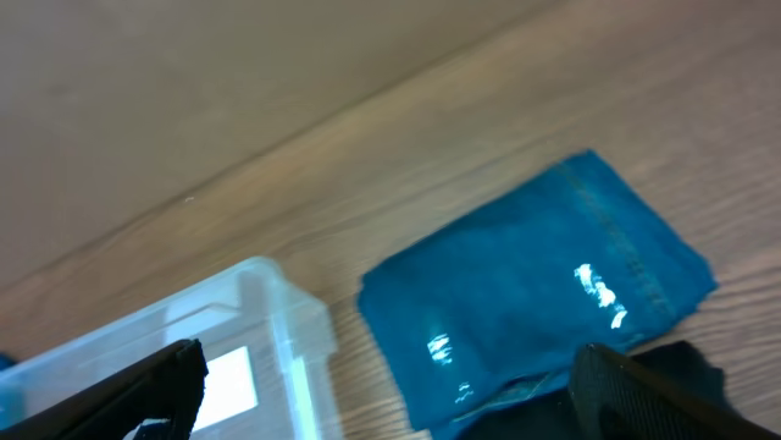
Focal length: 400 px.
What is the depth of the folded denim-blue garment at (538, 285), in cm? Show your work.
Physical size ≈ 27.1 cm
Edges: (388, 365), (662, 221)
Apparent size = sqrt((662 - 388)^2 + (365 - 221)^2) = 310 px
Depth = focal length * physical size / apparent size = 400 * 27.1 / 310 = 35.0 cm
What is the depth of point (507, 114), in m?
0.482
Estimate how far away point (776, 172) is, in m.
0.371
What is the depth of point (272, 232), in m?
0.539
